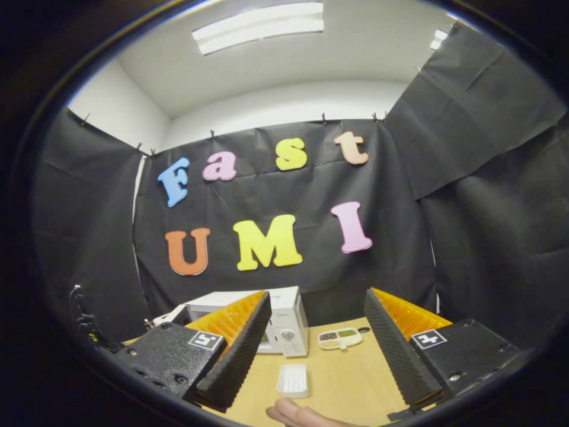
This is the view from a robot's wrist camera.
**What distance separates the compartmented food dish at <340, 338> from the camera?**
That's 545 mm.

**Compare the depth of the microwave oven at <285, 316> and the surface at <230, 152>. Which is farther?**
The more distant is the surface at <230, 152>.

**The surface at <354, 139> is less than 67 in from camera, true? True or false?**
True.

